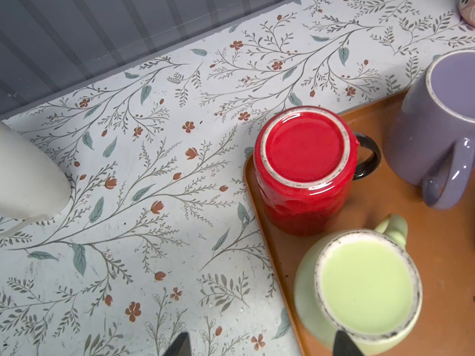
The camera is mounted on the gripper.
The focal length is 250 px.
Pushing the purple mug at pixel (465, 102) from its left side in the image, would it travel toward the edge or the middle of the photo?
The edge.
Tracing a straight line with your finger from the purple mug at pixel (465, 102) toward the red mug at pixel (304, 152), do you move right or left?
Left.
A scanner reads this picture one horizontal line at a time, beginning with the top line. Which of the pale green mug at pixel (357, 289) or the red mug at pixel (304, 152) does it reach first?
The red mug.
